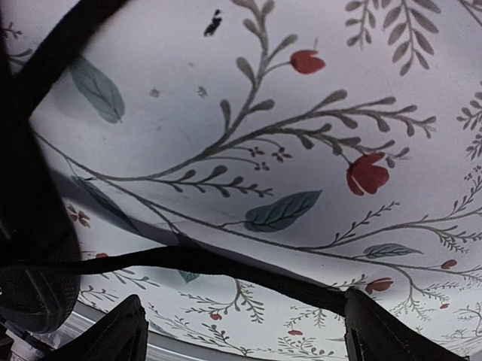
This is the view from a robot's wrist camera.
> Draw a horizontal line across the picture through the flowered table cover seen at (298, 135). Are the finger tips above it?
No.
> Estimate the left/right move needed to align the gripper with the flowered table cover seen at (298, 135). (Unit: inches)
Estimate: 0.4 inches to the right.
